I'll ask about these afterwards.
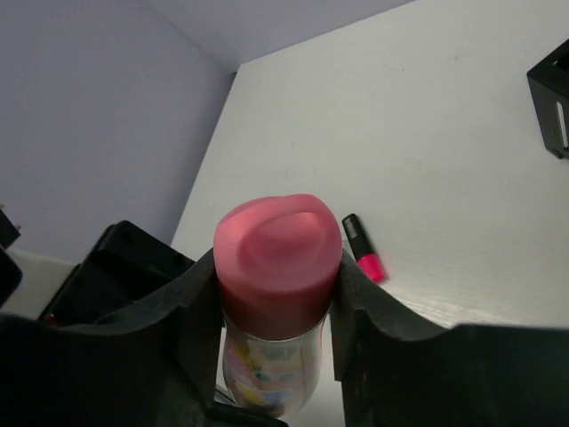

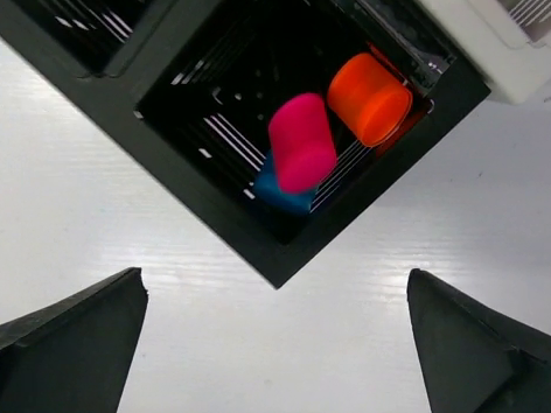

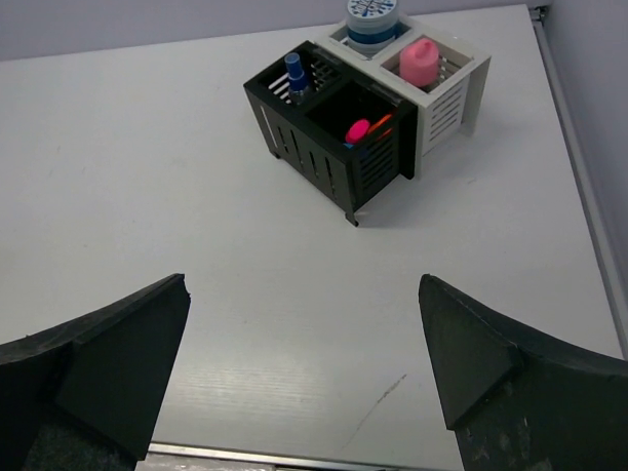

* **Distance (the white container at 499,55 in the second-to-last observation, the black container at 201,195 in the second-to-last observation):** 11.2 cm.
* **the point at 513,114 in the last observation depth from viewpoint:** 55.7 cm.
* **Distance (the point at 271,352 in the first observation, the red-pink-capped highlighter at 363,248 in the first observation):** 34.2 cm.
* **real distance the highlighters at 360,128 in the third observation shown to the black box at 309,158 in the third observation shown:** 7.9 cm.
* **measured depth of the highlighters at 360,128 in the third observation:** 42.7 cm.
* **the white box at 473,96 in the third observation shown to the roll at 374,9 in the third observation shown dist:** 15.7 cm.
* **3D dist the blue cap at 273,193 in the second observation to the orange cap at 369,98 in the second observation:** 5.2 cm.
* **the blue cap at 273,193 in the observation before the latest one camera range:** 18.6 cm.
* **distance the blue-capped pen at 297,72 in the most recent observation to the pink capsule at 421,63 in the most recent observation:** 14.2 cm.
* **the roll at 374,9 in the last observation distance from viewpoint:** 45.8 cm.
